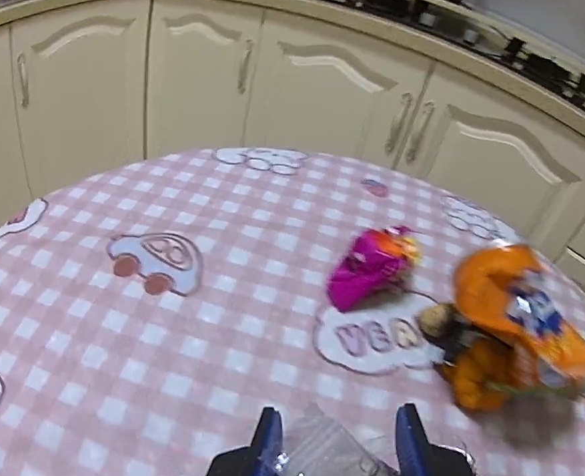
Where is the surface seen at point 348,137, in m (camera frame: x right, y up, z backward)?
(0.119, 0.227, -0.893)

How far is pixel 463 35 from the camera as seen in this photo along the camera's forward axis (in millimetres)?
770

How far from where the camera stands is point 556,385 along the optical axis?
0.476ft

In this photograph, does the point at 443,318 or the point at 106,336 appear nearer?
the point at 106,336

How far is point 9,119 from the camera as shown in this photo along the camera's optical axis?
80.0cm

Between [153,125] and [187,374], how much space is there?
118.9 centimetres

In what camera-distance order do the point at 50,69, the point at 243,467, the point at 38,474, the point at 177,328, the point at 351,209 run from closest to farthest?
the point at 243,467
the point at 38,474
the point at 177,328
the point at 351,209
the point at 50,69

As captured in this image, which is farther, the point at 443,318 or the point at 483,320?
the point at 443,318

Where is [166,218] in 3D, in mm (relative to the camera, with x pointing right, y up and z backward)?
(-87, 16, -277)

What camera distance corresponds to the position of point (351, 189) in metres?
0.340

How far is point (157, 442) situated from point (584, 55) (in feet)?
4.403

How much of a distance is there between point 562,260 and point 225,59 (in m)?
0.912

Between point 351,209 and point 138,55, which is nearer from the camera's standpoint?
point 351,209

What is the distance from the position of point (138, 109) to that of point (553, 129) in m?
1.116

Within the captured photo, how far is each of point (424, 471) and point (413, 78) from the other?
799mm

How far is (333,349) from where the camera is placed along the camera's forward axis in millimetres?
213

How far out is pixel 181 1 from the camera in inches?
37.41

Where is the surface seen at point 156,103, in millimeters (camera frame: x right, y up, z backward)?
(-418, 422, -1172)

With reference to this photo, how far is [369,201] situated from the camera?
1.082ft

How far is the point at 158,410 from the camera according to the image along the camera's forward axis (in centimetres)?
17.0

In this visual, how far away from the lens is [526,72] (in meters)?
0.737

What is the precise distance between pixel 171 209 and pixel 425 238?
0.624 feet

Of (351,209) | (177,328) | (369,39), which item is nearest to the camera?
(177,328)
